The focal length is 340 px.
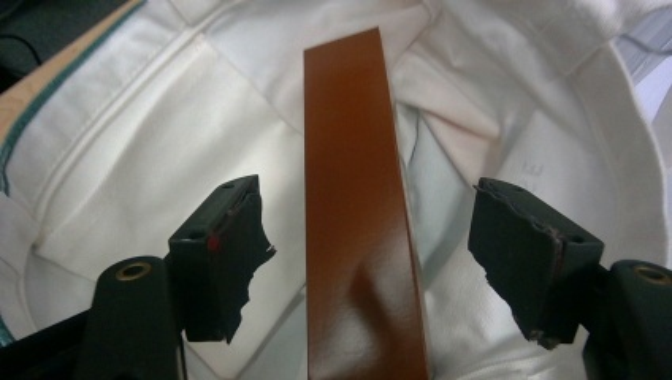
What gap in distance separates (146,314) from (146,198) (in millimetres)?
165

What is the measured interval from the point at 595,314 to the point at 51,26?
1.777m

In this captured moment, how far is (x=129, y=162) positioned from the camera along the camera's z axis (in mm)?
192

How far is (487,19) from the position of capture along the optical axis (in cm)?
17.8

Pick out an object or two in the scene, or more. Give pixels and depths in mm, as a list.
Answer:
- white cloth tote bag (143,159): 197 mm
- long brown box (357,220): 158 mm

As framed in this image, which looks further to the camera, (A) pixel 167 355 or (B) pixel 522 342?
(B) pixel 522 342

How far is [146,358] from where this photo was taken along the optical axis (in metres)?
0.049

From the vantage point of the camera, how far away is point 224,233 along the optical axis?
7.7 centimetres

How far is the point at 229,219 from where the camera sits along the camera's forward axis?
0.265 ft

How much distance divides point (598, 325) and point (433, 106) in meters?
0.186

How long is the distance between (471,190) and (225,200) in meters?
0.174

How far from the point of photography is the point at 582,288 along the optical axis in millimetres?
69

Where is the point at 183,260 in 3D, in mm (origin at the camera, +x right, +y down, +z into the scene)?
(-31, 15, 70)

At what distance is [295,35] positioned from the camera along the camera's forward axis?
0.798 feet

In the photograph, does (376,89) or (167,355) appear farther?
(376,89)

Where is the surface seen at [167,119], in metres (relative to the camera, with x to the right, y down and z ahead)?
(-0.101, -0.042, 0.206)

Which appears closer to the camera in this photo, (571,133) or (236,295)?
(236,295)

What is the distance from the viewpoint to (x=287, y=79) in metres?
0.247
